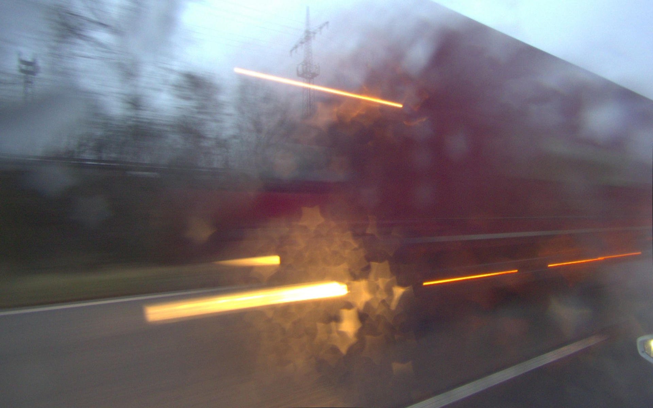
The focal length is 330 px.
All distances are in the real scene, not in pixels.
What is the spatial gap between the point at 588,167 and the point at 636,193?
1.98 m

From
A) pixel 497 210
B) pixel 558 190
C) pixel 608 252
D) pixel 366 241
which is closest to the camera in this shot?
pixel 366 241

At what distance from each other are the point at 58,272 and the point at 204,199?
4.15m

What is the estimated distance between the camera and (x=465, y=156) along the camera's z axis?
13.5 ft

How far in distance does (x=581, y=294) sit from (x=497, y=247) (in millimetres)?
2954

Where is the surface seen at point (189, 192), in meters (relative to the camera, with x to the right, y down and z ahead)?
(-4.71, -0.44, 11.28)

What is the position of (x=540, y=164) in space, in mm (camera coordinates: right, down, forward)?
(2877, -549, 4554)

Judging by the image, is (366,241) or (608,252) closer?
(366,241)

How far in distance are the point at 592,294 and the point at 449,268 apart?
12.1ft

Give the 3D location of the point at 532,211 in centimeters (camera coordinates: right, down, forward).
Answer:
(283, 7, 466)

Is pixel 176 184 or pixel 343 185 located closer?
pixel 343 185

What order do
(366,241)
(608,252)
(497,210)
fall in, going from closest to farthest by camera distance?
1. (366,241)
2. (497,210)
3. (608,252)

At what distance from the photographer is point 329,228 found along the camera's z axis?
405cm

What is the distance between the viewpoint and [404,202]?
3.65 metres

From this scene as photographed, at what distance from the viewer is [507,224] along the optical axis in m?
4.35

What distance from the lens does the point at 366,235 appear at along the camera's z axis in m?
3.51

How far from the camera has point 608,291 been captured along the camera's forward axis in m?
6.01

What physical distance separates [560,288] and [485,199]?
10.3 feet

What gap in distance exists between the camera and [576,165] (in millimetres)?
5162

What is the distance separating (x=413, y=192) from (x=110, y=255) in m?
9.73

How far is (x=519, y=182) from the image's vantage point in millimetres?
4394

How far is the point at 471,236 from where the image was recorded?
4.21 metres

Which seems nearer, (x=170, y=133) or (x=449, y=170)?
(x=449, y=170)
